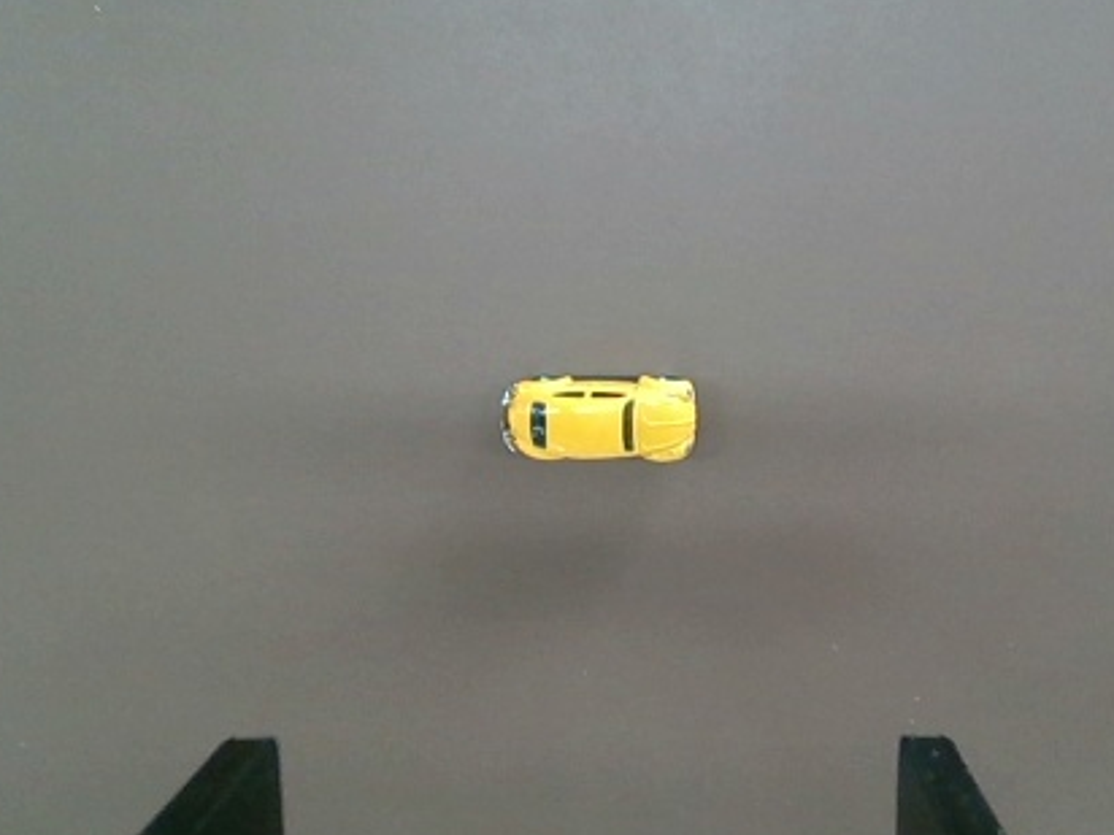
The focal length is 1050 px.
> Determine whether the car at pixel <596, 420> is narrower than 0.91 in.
No.
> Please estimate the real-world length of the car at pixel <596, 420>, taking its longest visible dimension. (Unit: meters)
Roughly 0.108 m.
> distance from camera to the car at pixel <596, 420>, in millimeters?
Roughly 574 mm.
